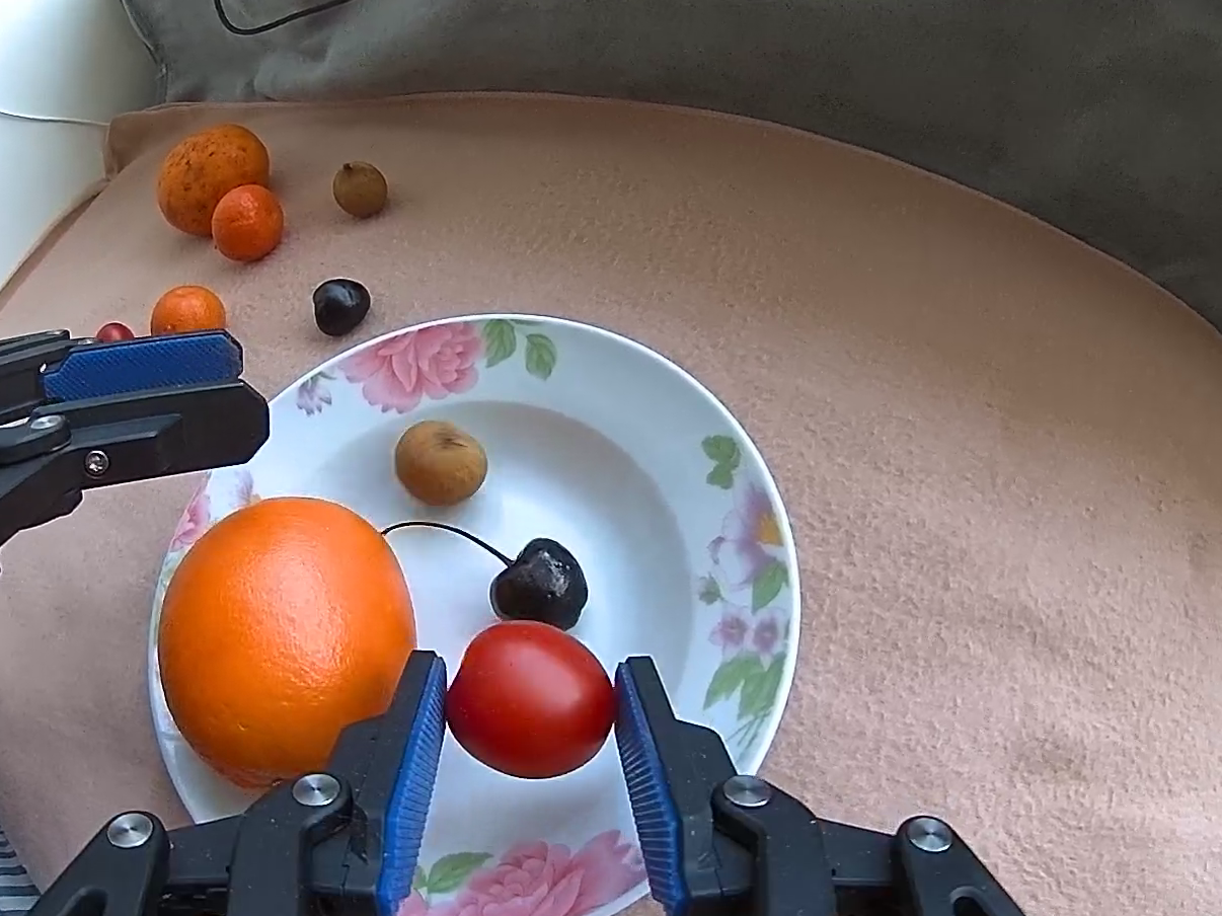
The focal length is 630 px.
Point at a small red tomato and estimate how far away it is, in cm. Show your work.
Location: (527, 699)
Edges: (459, 669), (607, 734)
Size in the image = sqrt((607 - 459)^2 + (734 - 669)^2) = 162 px
Physical size: about 3.1 cm
Distance from the camera = focal length * physical size / size in the image = 630 * 3.1 / 162 = 12.1 cm
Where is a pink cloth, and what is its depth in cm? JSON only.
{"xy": [1022, 462], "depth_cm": 16.5}
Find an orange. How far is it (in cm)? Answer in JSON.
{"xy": [285, 622], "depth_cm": 11.9}
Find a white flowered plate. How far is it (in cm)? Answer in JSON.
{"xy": [617, 457], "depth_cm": 17.6}
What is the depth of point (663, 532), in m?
0.164
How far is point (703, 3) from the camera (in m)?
0.191
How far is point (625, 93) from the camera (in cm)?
25.5
